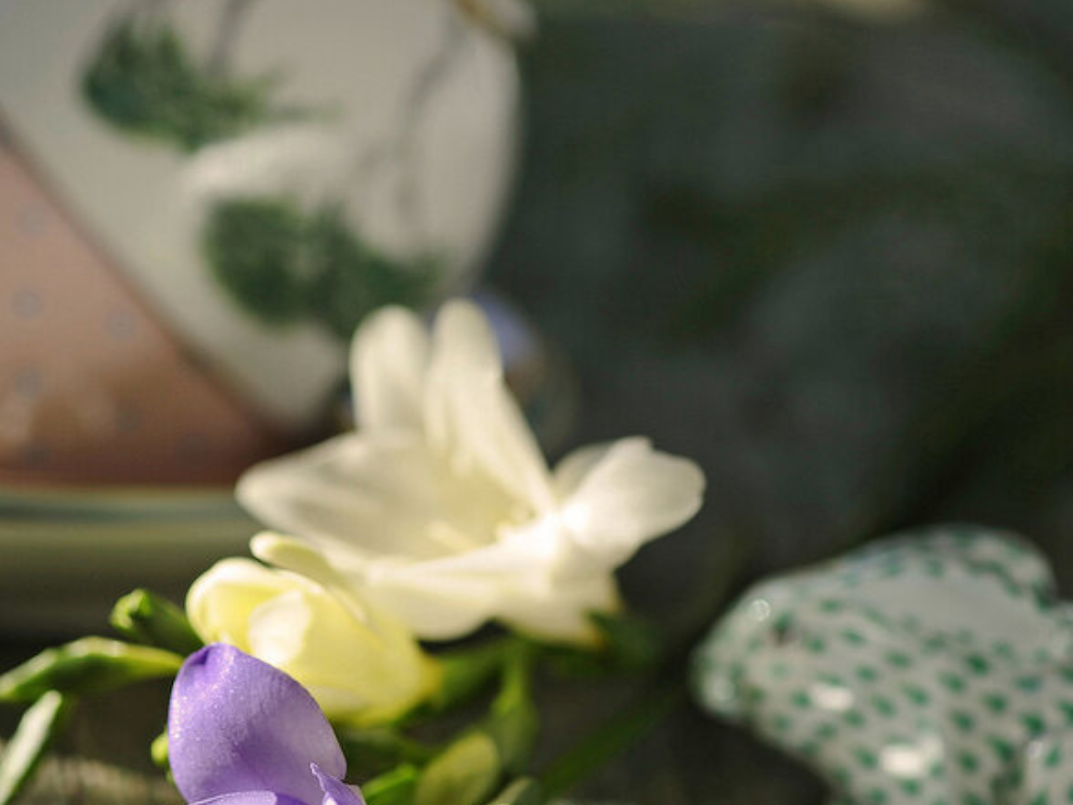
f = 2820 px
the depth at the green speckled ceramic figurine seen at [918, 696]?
355mm
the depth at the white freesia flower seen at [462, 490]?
353mm
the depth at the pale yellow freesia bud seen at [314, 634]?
328mm
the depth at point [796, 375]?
533mm
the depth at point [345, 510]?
348mm
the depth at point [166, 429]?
389mm
